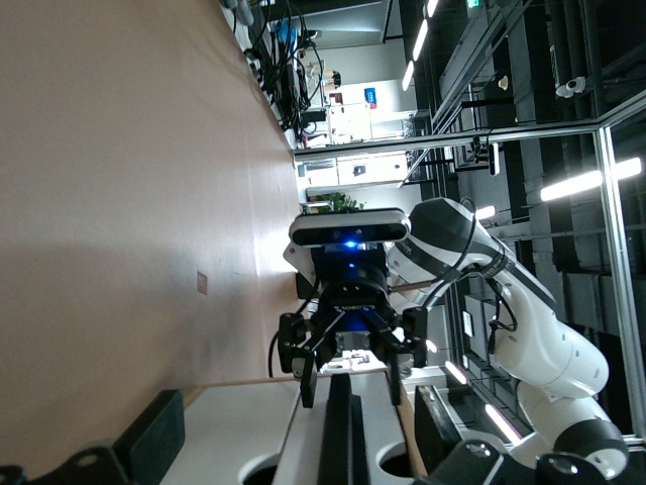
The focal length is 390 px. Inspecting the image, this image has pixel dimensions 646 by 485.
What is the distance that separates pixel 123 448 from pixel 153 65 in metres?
0.37

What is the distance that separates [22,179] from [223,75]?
0.49m

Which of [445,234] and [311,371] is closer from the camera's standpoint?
[311,371]

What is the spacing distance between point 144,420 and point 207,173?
425mm

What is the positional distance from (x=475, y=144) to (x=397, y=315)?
1.27m

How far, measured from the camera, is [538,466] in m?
0.10

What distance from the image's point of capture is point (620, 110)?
1.34 meters

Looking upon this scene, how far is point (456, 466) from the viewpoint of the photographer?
97mm

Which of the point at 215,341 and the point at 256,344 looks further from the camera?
the point at 256,344

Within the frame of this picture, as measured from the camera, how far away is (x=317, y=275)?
38.5 cm

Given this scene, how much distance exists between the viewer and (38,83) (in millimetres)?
228

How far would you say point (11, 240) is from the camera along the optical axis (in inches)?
7.81

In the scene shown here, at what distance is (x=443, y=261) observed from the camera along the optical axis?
1.817 ft

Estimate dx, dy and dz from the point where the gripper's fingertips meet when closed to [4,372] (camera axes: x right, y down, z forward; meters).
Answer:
(-0.145, -0.002, 0.023)

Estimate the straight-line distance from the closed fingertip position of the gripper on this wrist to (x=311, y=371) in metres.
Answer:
0.15

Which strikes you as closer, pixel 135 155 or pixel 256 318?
pixel 135 155

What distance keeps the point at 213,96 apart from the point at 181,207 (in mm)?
237

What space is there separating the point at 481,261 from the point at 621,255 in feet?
3.78

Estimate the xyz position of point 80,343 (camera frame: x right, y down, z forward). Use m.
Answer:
(-0.153, 0.060, 0.241)

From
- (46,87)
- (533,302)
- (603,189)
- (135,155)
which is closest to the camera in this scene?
(46,87)

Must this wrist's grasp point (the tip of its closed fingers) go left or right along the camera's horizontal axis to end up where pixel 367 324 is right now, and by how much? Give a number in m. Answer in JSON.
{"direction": "right", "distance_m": 0.047}

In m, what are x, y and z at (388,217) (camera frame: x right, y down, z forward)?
(0.054, -0.025, 0.341)

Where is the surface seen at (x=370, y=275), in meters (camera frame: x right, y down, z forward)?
(0.041, 0.026, 0.363)

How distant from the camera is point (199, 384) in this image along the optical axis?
416 millimetres

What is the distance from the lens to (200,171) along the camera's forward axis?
484 mm

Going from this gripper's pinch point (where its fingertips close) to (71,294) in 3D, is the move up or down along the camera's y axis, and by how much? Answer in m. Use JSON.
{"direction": "up", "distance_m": 0.033}

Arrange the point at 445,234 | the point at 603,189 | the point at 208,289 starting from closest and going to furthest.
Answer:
the point at 208,289 → the point at 445,234 → the point at 603,189
